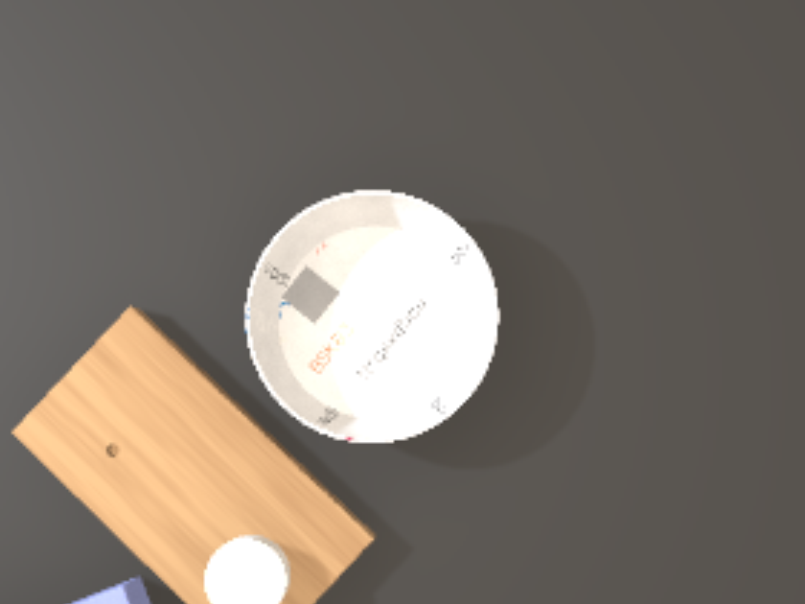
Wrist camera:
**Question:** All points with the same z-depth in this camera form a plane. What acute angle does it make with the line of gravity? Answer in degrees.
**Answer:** 82

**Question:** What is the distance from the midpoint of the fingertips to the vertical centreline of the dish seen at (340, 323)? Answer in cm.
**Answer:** 8.9

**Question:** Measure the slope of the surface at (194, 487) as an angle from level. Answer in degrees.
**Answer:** 0

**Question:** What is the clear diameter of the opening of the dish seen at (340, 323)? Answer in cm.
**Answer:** 9.1

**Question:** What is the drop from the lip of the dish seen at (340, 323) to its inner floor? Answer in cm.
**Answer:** 1.9

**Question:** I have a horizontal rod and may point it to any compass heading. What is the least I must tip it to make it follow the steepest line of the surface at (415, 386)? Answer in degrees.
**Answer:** 1

